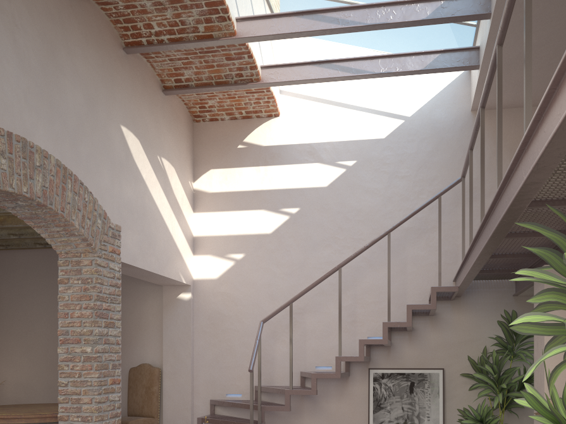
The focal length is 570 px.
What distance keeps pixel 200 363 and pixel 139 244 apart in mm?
1956

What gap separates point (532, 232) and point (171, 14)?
12.6 feet

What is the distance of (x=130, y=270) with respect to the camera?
20.8ft

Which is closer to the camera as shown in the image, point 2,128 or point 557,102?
point 557,102

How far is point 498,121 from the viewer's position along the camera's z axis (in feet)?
11.9

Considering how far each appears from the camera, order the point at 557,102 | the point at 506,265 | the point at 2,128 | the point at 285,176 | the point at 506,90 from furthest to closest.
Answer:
the point at 285,176
the point at 506,90
the point at 506,265
the point at 2,128
the point at 557,102

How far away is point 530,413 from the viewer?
6231 mm

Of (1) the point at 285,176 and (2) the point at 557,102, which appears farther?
(1) the point at 285,176

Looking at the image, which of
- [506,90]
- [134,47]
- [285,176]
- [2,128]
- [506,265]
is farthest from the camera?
[285,176]

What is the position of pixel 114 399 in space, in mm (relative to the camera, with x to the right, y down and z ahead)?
(-1611, 1745, 5288)

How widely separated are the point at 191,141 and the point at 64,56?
2.75 meters

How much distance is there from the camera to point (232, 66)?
6.82 meters

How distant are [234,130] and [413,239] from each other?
271cm

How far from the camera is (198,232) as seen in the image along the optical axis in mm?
7699

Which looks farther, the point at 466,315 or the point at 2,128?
the point at 466,315

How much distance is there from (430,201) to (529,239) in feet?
5.67

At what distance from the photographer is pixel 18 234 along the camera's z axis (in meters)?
7.04

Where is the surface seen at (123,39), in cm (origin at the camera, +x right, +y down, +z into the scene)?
(-154, -161, 629)

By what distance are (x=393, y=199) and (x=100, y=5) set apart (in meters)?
3.65

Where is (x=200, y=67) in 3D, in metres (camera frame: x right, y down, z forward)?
(-0.89, -1.50, 6.89)

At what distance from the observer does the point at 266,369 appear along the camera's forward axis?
278 inches

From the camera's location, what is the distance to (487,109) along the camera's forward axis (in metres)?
7.22

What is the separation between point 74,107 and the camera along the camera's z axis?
5.32 m
